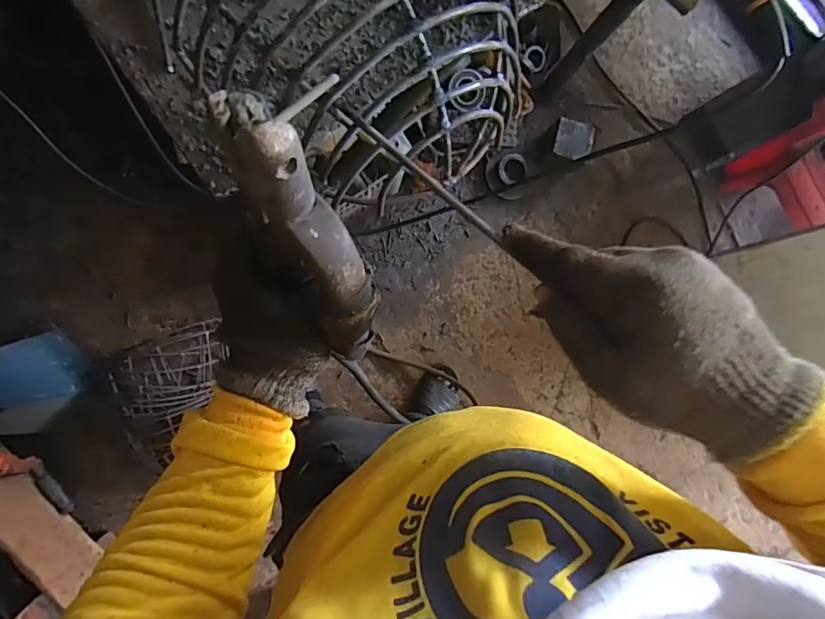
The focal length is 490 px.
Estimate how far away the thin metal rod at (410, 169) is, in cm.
29.3
